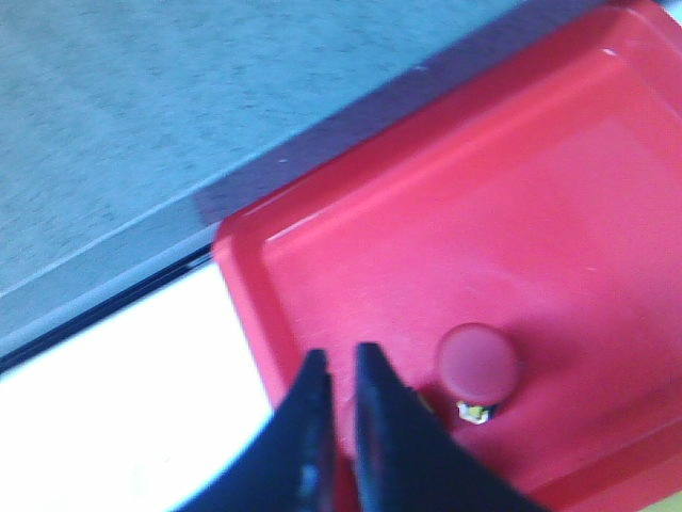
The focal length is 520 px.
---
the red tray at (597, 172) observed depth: 33.1 cm.
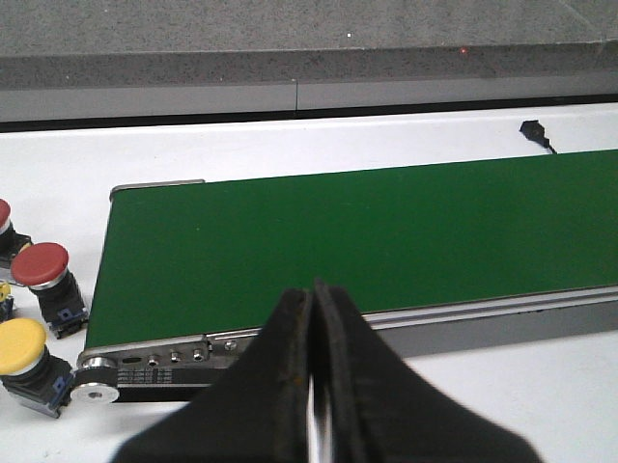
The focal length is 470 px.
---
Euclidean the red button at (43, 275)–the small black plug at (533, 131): 54.4 cm.
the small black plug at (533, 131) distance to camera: 58.6 cm.
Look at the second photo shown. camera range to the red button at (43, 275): 33.8 cm.
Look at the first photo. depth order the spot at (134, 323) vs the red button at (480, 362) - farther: The spot at (134, 323).
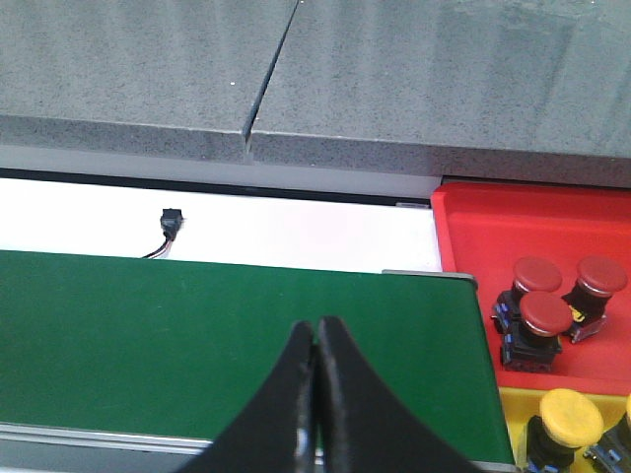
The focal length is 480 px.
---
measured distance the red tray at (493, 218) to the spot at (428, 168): 10.2 cm.
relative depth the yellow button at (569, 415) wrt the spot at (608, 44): -40.7 cm.
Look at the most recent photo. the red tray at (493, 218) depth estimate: 55.8 cm.
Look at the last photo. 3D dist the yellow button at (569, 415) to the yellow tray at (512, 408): 7.1 cm.
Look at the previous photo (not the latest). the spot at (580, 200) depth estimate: 41.7 cm.
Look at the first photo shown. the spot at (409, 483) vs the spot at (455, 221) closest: The spot at (409, 483).
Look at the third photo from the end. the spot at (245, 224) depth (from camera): 36.2 cm.
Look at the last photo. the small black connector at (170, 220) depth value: 53.4 cm.
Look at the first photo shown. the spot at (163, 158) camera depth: 31.5 cm.
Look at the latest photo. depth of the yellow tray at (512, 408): 37.7 cm.
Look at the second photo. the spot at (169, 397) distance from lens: 31.6 cm.
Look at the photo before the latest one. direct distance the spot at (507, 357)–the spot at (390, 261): 12.9 cm.
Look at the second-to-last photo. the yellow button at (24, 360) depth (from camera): 29.3 cm.
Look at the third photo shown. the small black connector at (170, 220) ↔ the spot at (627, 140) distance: 49.8 cm.
